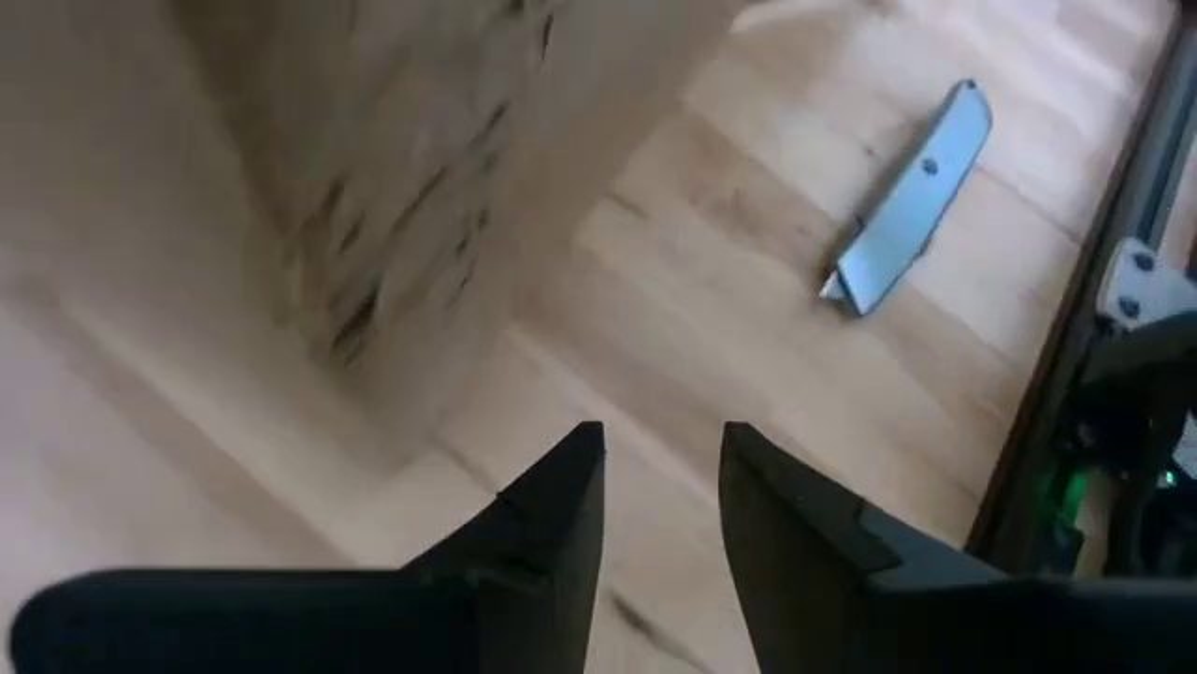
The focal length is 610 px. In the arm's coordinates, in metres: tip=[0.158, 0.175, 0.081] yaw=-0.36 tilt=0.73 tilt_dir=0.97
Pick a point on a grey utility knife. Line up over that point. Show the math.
Grey utility knife: pixel (911, 201)
Where the gripper would land: (571, 494)
Offset right in the image ≈ 0.142 m
Offset up in the image ≈ 0.124 m
Image right, in the arm's axes = (cos(yaw), sin(yaw)) = (cos(-0.36), sin(-0.36)) = (0.936, -0.352)
Image up, in the arm's axes = (-sin(yaw), cos(yaw)) = (0.352, 0.936)
Move = offset right * image right + offset up * image up = 0.142 * (0.936, -0.352) + 0.124 * (0.352, 0.936) = (0.177, 0.066) m
New position = tip + move = (0.158, 0.175) + (0.177, 0.066) = (0.335, 0.241) m
Length of the move = sqrt(0.177^2 + 0.066^2) = 0.189 m
Lined up before the move (within 0.02 m)? 0.189 >= 0.02, so no
